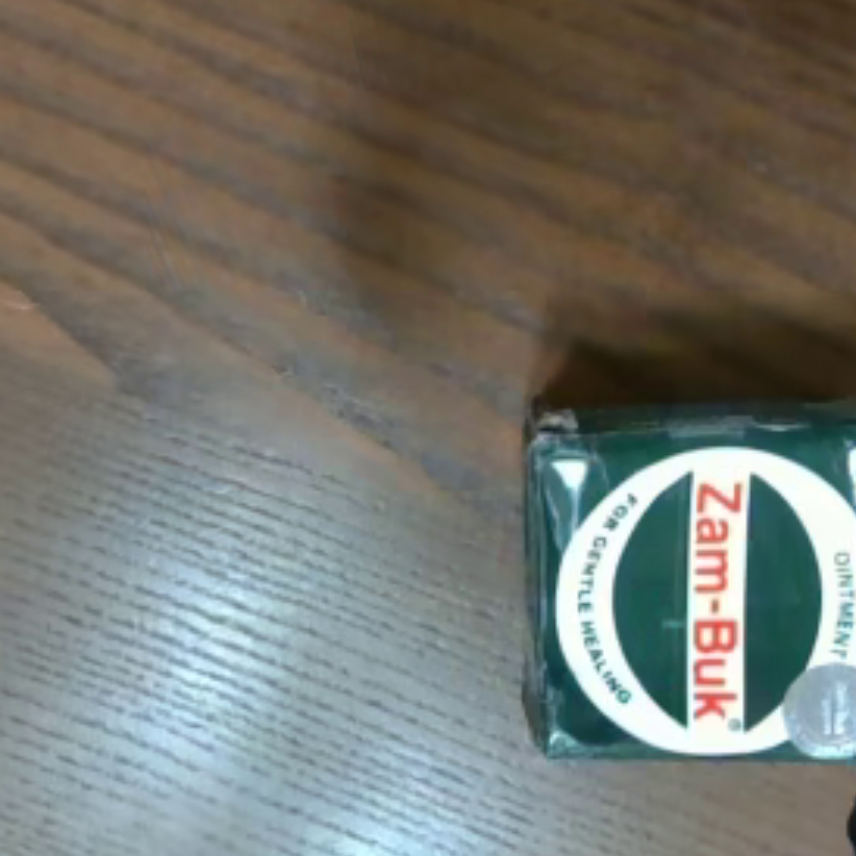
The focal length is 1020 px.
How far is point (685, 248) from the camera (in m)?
0.188
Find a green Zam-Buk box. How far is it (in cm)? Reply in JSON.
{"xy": [710, 513], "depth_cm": 17.2}
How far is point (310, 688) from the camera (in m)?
0.214
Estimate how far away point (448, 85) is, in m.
0.187
